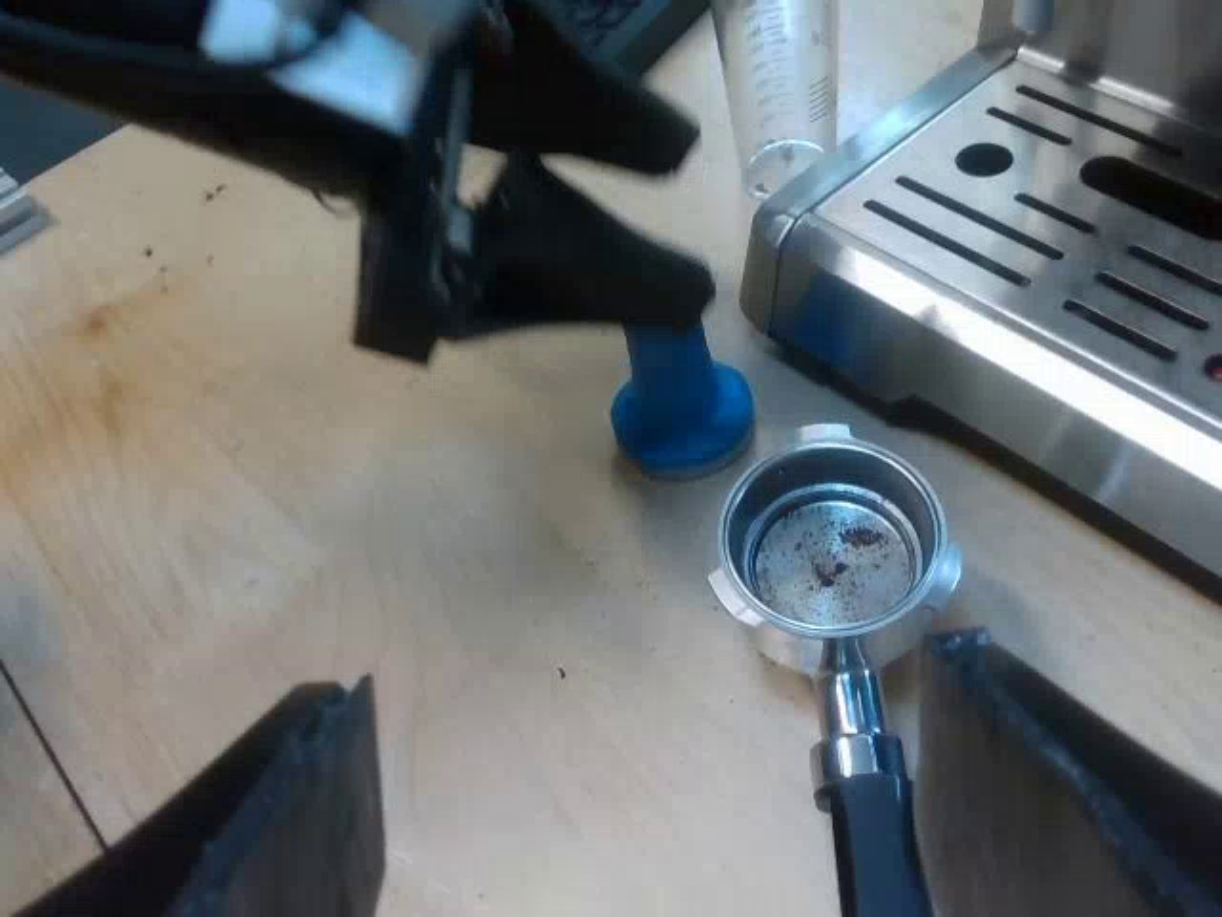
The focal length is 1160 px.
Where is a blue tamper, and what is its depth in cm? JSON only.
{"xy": [678, 411], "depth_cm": 39.8}
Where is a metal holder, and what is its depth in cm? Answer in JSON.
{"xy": [835, 554], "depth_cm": 32.5}
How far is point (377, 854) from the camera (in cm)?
11.9
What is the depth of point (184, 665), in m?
0.396
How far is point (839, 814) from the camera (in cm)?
29.1
